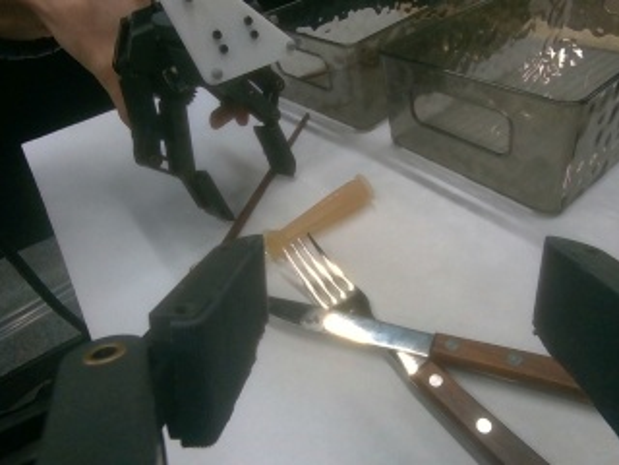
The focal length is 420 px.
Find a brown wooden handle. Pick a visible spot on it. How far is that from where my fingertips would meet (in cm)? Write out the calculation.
Where the fingertips would meet: pixel (396, 257), depth ≈ 11.2 cm
Brown wooden handle: pixel (519, 365), depth ≈ 18.2 cm
Forward = object depth − fingertip depth = 18.2 − 11.2 = 7.0 cm
Right of the fingertips ≈ 5.9 cm
Down from the fingertips ≈ 5.1 cm
Distance = √(forward² + right² + down²) = √(7.0² + 5.9² + 5.1²) = 10.5 cm
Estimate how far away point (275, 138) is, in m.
0.313
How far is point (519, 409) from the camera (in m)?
0.179
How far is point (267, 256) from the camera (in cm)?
27.1
